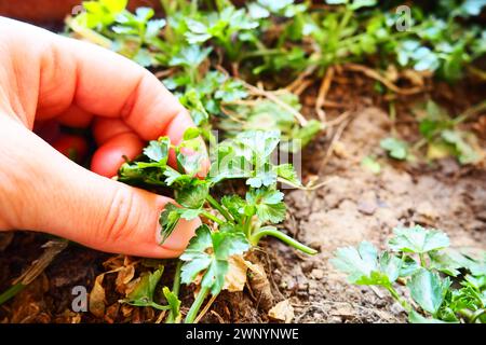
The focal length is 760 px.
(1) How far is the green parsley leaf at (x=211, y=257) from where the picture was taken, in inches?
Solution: ~9.4 inches.
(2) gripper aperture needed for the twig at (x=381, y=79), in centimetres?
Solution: ~0.3 centimetres.
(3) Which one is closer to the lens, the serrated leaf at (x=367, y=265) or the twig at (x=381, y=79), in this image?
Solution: The serrated leaf.
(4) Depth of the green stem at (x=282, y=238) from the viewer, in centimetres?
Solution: ~26.5 centimetres.
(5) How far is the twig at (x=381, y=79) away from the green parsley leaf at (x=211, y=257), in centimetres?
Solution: ~14.4 centimetres.
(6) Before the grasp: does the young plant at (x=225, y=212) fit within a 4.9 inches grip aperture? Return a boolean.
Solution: True
